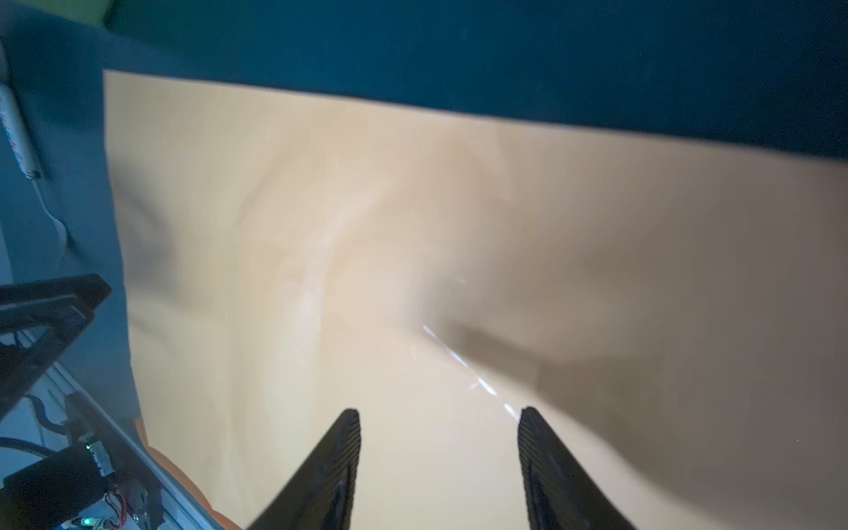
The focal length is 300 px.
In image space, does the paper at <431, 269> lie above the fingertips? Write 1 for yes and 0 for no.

1

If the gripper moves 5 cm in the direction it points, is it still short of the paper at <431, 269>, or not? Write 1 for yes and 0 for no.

0

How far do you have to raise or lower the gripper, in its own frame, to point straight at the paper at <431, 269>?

up 3.2 cm

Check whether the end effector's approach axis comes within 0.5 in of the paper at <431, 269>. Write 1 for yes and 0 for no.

0

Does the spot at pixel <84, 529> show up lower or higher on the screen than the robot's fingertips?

lower

